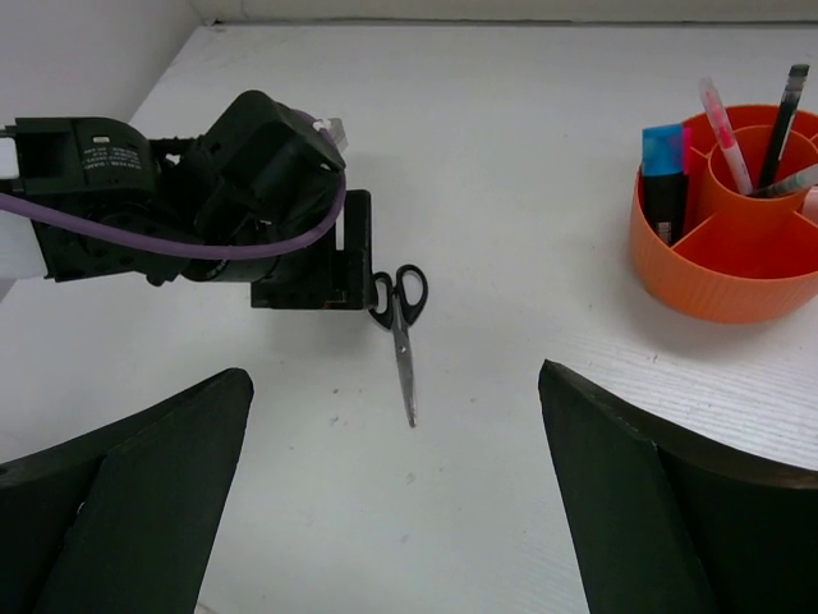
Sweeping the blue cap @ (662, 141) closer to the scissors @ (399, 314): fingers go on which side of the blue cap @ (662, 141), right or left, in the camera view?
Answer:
right
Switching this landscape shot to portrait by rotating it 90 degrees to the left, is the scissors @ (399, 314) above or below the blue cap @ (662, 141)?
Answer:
below
